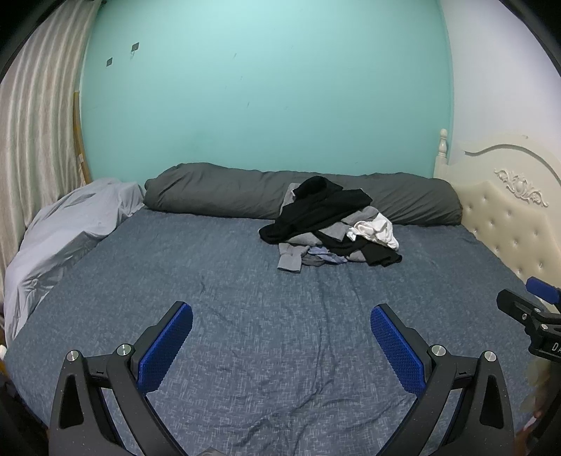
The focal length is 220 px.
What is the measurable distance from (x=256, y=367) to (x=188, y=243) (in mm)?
577

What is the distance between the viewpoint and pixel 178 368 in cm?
36.5

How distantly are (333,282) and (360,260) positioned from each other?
16.3 cm

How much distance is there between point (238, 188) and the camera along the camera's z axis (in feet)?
3.296

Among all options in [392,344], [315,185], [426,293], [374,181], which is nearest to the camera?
[392,344]

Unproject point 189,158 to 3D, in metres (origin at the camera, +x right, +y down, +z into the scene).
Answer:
(-0.596, -0.510, 1.221)

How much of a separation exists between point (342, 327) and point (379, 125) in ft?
3.864

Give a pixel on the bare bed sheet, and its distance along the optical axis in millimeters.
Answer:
[245, 281], 642 millimeters

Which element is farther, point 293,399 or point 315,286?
point 315,286

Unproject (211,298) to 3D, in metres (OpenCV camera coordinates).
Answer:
(-0.201, 0.168, 0.566)

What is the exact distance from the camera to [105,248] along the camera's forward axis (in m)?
0.721

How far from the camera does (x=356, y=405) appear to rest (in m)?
0.321

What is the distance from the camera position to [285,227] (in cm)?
81.4

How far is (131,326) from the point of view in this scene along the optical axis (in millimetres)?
434

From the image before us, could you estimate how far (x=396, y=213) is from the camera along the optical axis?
968mm

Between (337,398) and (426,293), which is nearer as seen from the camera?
(337,398)

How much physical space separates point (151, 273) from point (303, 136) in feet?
3.459

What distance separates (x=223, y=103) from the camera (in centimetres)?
107.1
